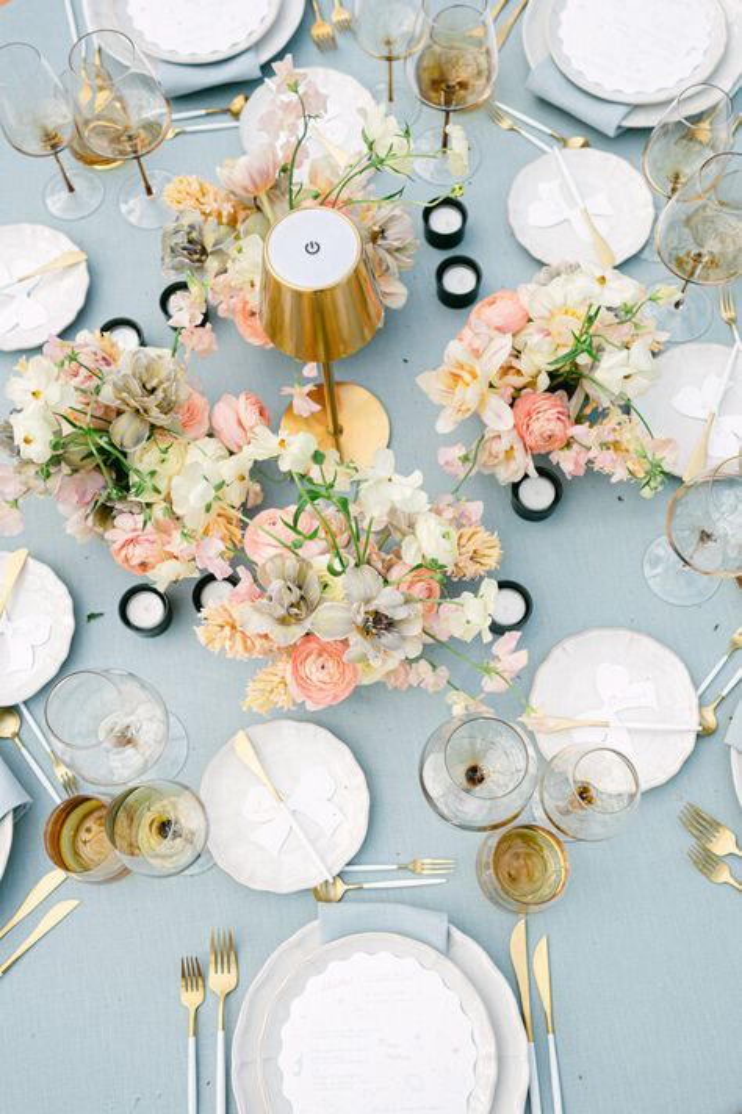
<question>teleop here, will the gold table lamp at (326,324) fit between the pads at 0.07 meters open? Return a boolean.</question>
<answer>False</answer>
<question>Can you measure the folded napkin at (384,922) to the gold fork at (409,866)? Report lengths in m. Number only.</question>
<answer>0.06</answer>
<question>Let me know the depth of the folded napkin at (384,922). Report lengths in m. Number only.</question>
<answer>1.42</answer>
